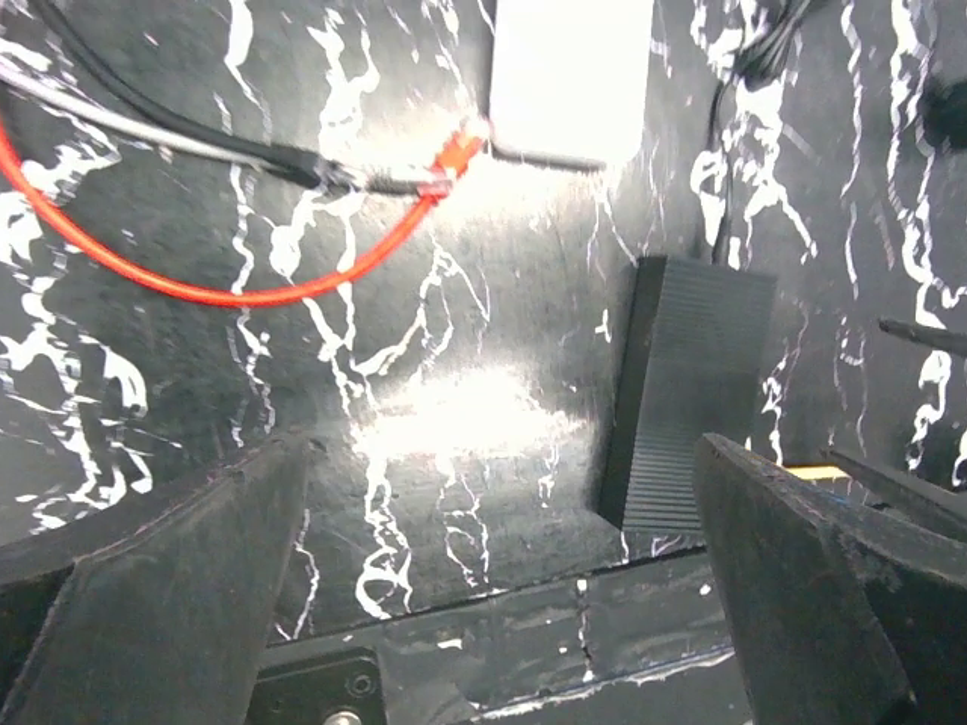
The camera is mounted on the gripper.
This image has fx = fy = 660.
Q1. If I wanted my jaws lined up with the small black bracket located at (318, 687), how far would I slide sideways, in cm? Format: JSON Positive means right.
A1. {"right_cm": -9}

